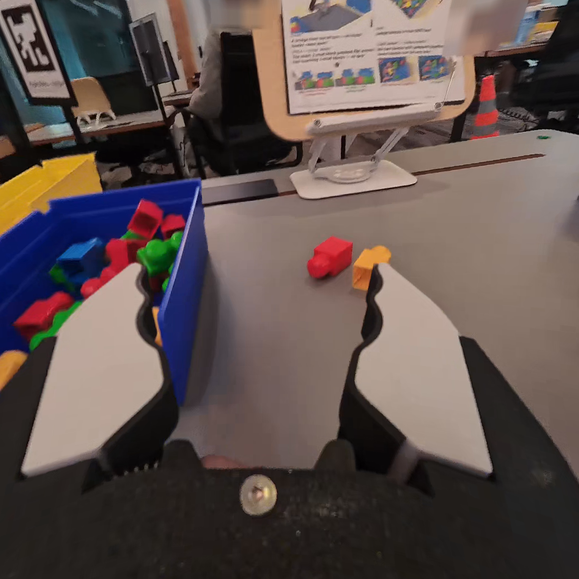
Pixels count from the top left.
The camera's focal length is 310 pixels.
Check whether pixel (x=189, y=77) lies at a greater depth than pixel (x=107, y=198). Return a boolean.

true

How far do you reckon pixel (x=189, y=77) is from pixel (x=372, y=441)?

around 5232mm

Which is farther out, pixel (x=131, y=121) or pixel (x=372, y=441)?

pixel (x=131, y=121)

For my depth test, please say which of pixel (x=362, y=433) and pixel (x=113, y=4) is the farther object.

pixel (x=113, y=4)

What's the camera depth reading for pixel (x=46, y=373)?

around 69mm

